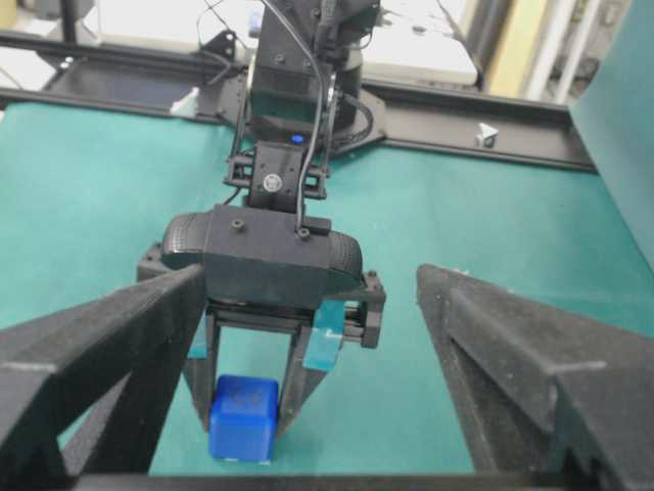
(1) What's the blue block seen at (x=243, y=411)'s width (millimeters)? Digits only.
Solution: 38
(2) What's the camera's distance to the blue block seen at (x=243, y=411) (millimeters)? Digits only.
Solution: 378
